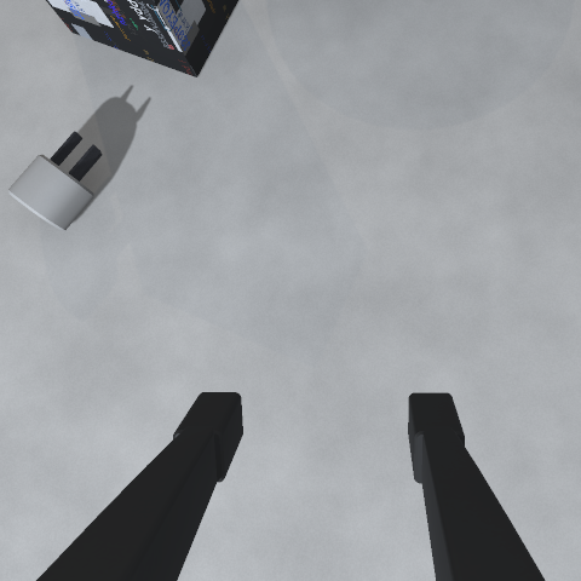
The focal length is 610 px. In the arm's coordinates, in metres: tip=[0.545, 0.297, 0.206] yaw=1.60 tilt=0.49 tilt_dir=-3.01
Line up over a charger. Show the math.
Charger: pixel (56, 185)
Where the gripper would land: (363, 427)
Offset right in the picture ≈ -0.143 m
Offset up in the picture ≈ 0.110 m
Picture right, in the arm's axes = (cos(yaw), sin(yaw)) = (cos(1.60), sin(1.60)) = (-0.029, 1.000)
Picture up, in the arm's axes = (-sin(yaw), cos(yaw)) = (-1.000, -0.029)
Move = offset right * picture right + offset up * picture up = -0.143 * (-0.029, 1.000) + 0.110 * (-1.000, -0.029) = (-0.106, -0.146) m
New position = tip + move = (0.545, 0.297) + (-0.106, -0.146) = (0.439, 0.151) m
Length of the move = sqrt((-0.106)^2 + (-0.146)^2) = 0.180 m
Lined up before the move (within 0.02 m)? 0.180 >= 0.02, so no
